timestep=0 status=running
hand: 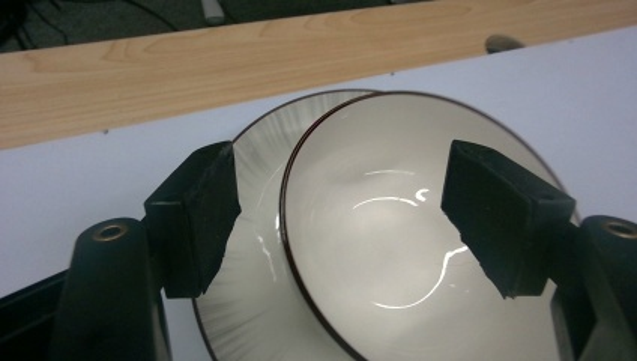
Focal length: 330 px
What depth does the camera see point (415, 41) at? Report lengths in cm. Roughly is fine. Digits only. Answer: 30
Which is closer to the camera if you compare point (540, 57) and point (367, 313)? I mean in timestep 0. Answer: point (367, 313)
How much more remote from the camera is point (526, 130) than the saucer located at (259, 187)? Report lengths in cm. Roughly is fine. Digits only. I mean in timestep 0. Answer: 7
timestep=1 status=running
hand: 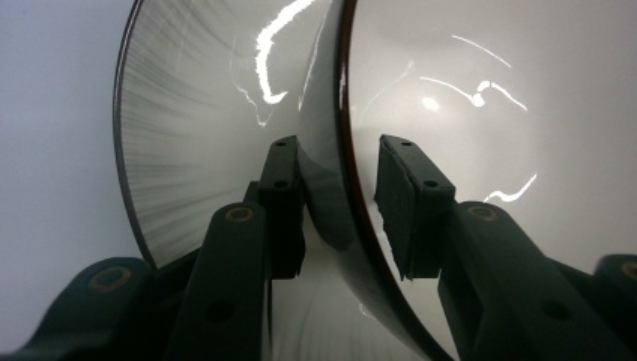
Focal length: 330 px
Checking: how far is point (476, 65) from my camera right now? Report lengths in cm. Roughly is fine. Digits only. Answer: 14
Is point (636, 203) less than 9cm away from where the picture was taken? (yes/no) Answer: No.
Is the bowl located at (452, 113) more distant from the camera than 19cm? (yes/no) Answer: No.
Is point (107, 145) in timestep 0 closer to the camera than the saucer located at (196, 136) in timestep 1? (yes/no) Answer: No.
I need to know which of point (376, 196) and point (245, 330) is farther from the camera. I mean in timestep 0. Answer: point (376, 196)
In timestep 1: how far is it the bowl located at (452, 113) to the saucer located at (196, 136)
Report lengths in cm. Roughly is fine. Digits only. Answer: 10
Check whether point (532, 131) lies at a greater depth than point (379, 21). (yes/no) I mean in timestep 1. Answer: Yes.
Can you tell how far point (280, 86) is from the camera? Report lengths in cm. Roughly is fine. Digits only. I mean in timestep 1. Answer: 12
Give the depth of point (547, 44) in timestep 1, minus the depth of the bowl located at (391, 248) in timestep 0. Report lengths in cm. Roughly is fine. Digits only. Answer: -5
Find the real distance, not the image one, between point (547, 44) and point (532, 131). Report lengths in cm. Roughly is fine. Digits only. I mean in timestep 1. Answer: 4
